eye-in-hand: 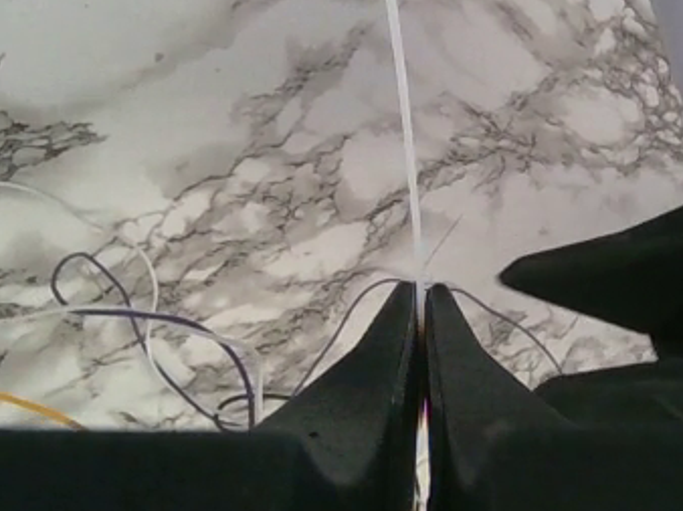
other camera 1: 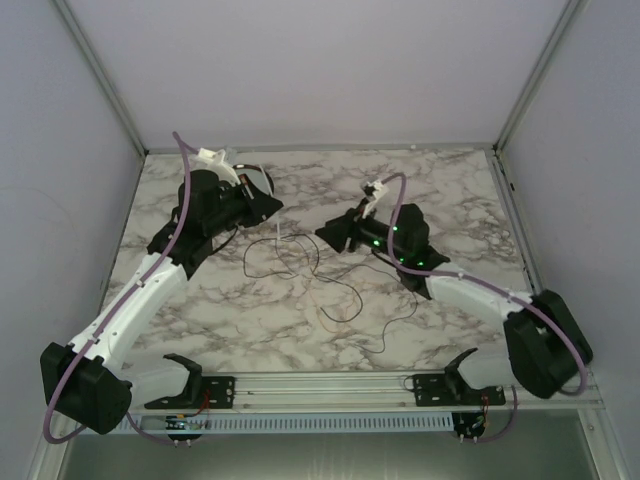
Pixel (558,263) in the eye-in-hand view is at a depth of 26.1 cm.
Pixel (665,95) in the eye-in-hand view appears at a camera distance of 71.4 cm.
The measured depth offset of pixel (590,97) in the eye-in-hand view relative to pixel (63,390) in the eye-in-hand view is 26.9 cm.
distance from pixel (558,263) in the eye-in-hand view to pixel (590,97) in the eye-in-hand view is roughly 42.9 cm
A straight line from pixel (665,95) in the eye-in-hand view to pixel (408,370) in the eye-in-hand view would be 70.0 cm long.
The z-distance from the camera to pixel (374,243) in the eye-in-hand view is 48.9 cm.
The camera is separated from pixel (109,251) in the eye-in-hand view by 39.7 cm.
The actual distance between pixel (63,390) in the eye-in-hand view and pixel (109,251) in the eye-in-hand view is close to 6.7 cm.
